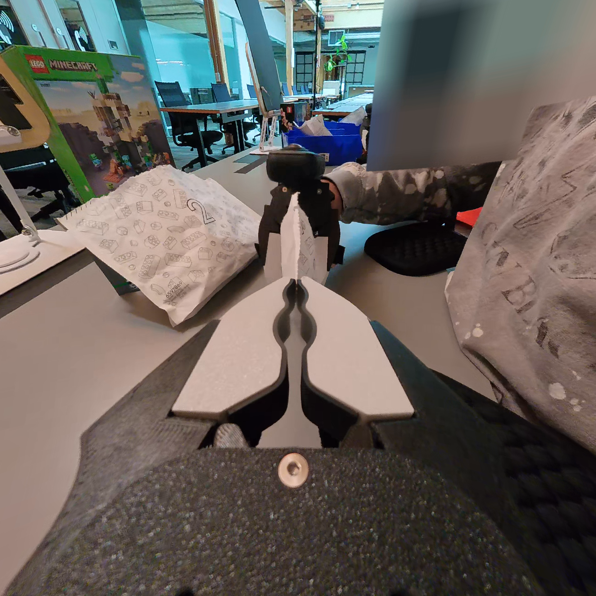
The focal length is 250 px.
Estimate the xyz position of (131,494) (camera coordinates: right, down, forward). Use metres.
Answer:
(-0.030, 0.036, 0.045)

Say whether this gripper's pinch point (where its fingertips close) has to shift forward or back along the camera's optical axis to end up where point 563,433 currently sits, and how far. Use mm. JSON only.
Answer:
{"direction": "forward", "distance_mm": 45}

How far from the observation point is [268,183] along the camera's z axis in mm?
785

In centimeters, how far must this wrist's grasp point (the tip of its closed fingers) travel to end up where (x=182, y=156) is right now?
531.5

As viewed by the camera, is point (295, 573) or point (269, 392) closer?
point (295, 573)

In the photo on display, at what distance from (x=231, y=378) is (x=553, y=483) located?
0.752 ft

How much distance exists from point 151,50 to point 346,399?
7.097m

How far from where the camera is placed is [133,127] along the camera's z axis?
50.2 cm

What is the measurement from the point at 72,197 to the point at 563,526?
2987mm

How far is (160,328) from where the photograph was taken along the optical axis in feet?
0.969

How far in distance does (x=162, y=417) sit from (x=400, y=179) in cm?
43.7

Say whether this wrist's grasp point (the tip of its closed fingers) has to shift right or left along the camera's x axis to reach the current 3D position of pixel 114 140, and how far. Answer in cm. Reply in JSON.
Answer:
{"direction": "left", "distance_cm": 35.3}

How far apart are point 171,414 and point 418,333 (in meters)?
0.285

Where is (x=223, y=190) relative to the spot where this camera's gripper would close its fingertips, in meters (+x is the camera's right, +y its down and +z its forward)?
(-0.130, -0.180, 0.294)

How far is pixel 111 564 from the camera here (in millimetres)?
38

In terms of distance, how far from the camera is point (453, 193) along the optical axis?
1.388 ft

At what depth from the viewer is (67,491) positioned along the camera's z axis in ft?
0.576

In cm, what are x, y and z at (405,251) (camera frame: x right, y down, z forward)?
(17.1, -7.3, 39.8)

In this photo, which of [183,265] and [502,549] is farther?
[183,265]

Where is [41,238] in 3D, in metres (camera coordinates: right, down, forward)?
(-0.478, -0.110, 0.467)

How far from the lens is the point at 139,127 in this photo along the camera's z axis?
509 mm

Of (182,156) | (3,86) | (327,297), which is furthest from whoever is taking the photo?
(182,156)

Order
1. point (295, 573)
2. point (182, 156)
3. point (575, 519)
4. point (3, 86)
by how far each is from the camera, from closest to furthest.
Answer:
point (295, 573)
point (575, 519)
point (3, 86)
point (182, 156)

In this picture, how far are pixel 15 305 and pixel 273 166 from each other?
0.387 m

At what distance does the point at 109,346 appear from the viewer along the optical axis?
27.5cm

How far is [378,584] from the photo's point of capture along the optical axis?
0.037 m
